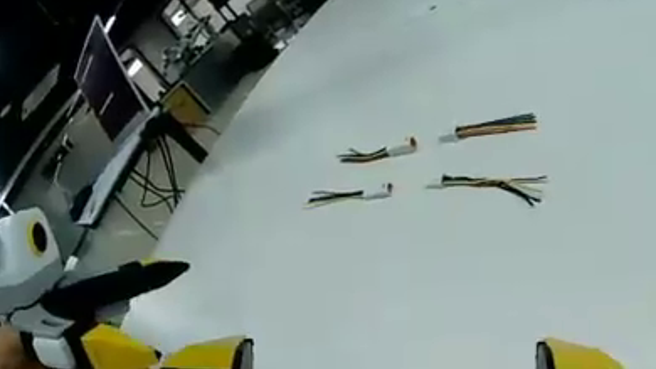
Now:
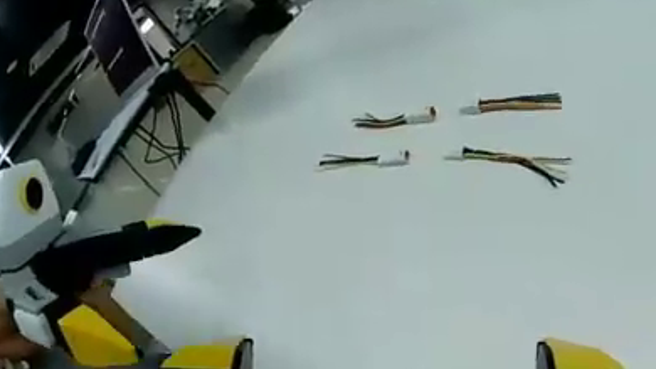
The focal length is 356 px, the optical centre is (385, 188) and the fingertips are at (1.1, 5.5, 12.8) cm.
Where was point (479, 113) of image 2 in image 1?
[457, 140]
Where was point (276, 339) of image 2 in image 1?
out of view
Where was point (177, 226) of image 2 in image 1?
[169, 262]
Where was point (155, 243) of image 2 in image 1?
[150, 279]
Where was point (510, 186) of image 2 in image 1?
[491, 209]
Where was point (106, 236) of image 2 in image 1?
[105, 276]
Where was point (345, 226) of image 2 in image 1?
[335, 260]
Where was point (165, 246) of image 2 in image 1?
[159, 282]
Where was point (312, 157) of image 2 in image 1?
[301, 195]
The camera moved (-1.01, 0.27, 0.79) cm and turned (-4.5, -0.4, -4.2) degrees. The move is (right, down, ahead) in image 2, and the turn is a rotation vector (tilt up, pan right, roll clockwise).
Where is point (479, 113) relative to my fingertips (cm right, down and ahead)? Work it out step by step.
Same point in image 1: (457, 140)
Lens distortion: too large to triangulate
Depth ≈ 27.7 cm
Right of the camera ≈ 7.6 cm
Down from the camera ≈ -6.1 cm
Offset = (right, down, depth) - fingertips = (7.6, -6.1, 27.7) - (1.1, 5.5, 12.8) = (6.5, -11.6, 14.9) cm
Between the fingers? no
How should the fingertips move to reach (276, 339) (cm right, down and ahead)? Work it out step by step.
Same point in image 1: out of view, so can't triangulate
Depth ≈ 23.4 cm
Right of the camera ≈ -7.9 cm
Down from the camera ≈ 11.0 cm
Offset = (right, down, depth) - fingertips = (-7.9, 11.0, 23.4) - (1.1, 5.5, 12.8) = (-9.0, 5.5, 10.6) cm
Between the fingers? no
